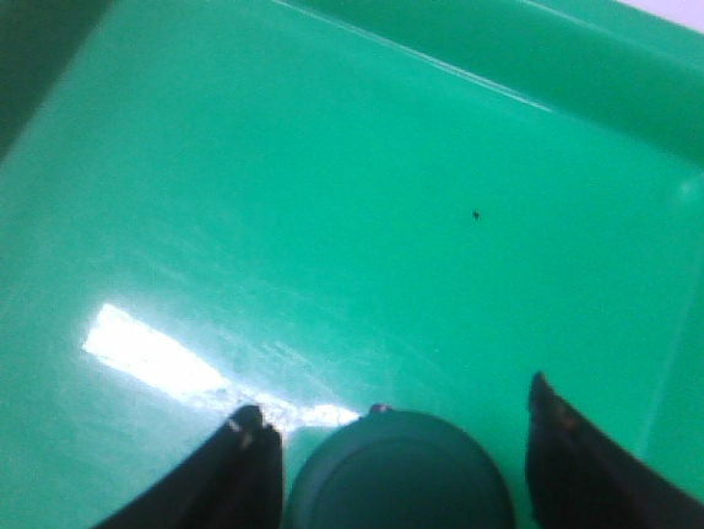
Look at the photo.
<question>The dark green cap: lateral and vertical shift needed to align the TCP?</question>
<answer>Shift it 1mm left and 0mm down.</answer>
